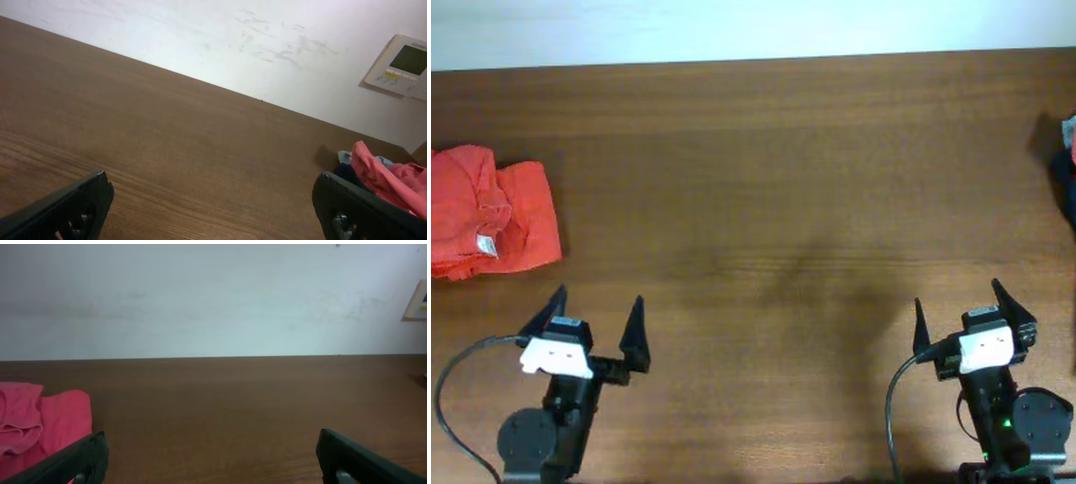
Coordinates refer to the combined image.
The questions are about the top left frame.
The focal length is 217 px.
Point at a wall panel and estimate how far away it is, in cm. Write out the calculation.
Position in the image: (400, 66)
Opposite edges: (392, 95), (410, 38)
Size in the image = sqrt((410 - 392)^2 + (95 - 38)^2) = 60 px
Physical size: about 14.4 cm
Distance = focal length * physical size / size in the image = 217 * 14.4 / 60 = 52.1 cm
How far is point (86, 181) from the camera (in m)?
0.082
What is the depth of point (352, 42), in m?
0.526
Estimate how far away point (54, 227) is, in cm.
6.3
